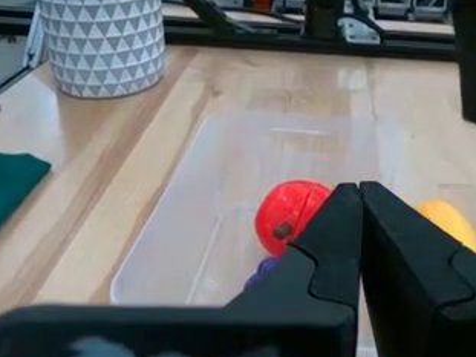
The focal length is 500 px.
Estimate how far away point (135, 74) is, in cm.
56.8
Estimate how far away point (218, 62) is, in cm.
68.1
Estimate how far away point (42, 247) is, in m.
0.353
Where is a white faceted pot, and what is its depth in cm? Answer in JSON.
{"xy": [100, 17], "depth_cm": 51.9}
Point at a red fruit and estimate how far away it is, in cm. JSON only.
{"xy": [294, 199], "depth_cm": 33.3}
